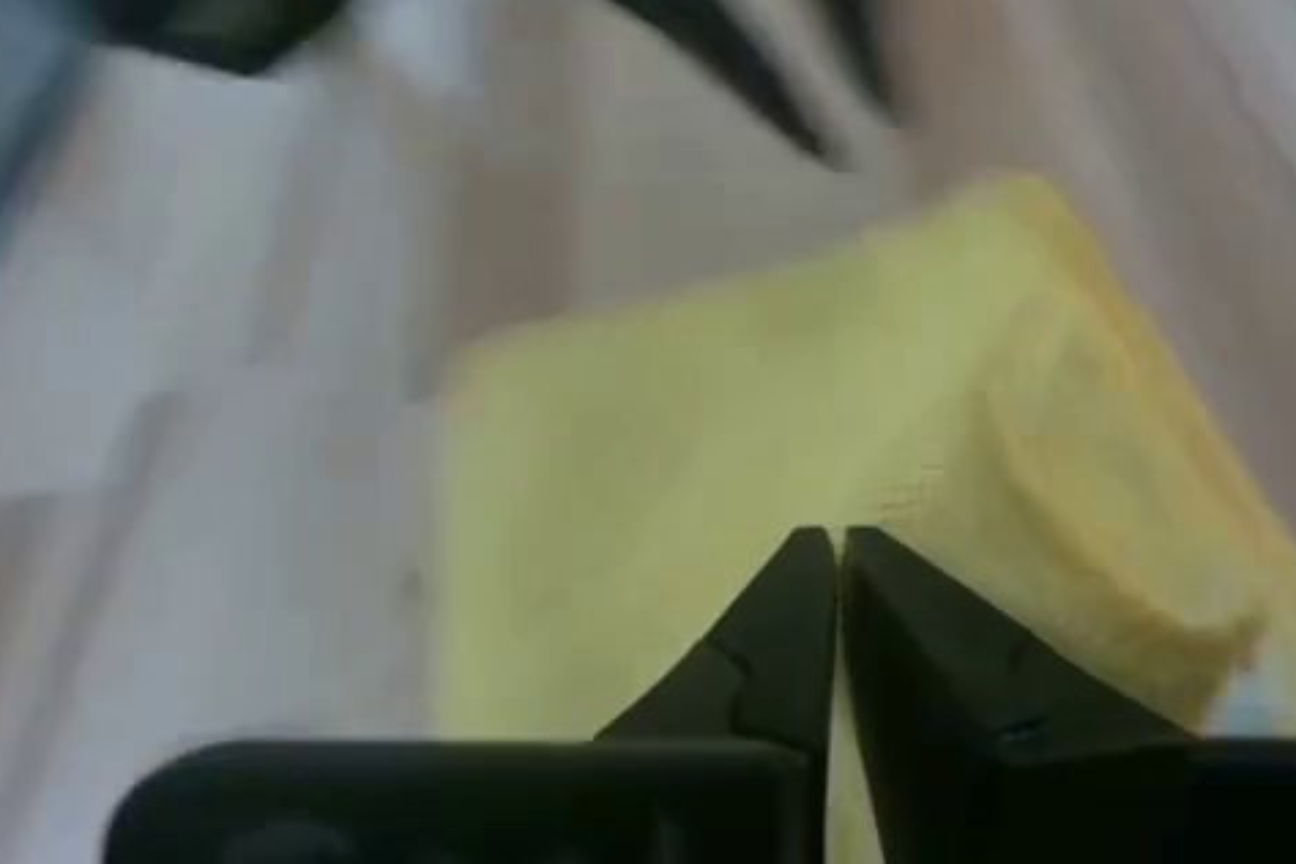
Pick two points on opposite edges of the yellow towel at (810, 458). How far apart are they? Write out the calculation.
Real size ≈ 16.4 cm
Edge pixels: (445, 461), (1233, 456)
Apparent size = sqrt((1233 - 445)^2 + (461 - 456)^2) = 788 px
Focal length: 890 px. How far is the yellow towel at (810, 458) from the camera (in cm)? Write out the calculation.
Distance from the camera = focal length * real size / apparent size = 890 * 16.4 / 788 = 18.5 cm
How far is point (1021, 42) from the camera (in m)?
0.227
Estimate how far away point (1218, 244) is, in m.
0.181
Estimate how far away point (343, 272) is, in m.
0.254
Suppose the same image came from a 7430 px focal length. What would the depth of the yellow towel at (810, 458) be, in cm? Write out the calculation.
Distance from the camera = focal length * real size / apparent size = 7430 * 16.4 / 788 = 154.6 cm
